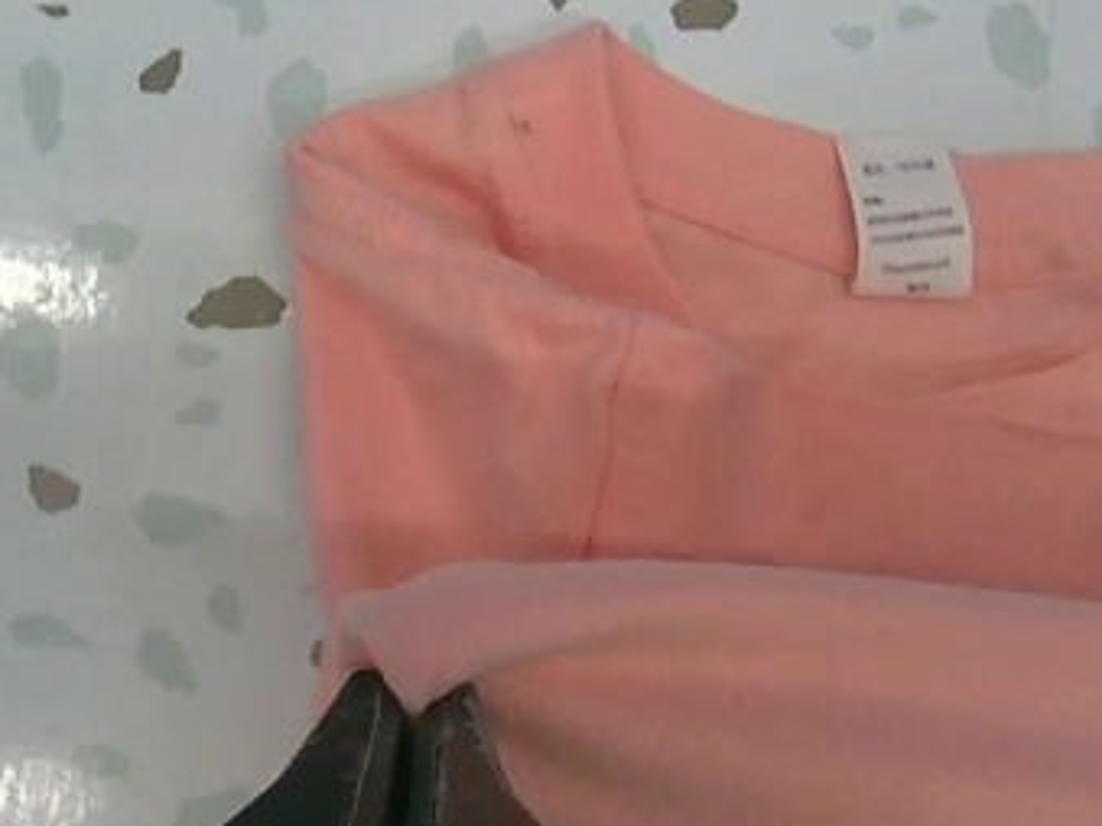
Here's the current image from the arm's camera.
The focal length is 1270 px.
the small white label at <911, 222> / the salmon-pink t-shirt at <596, 346> distance: 8.9 cm
the small white label real width: 2.5 cm
the salmon-pink t-shirt at <596, 346> camera distance: 22.5 cm
the small white label depth estimate: 26.9 cm
the small white label size along longest axis: 3.5 cm
